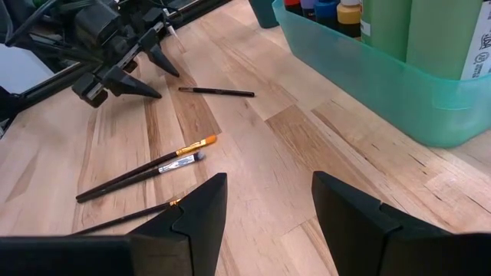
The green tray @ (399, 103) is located 130 mm from the end effector's fingertips.
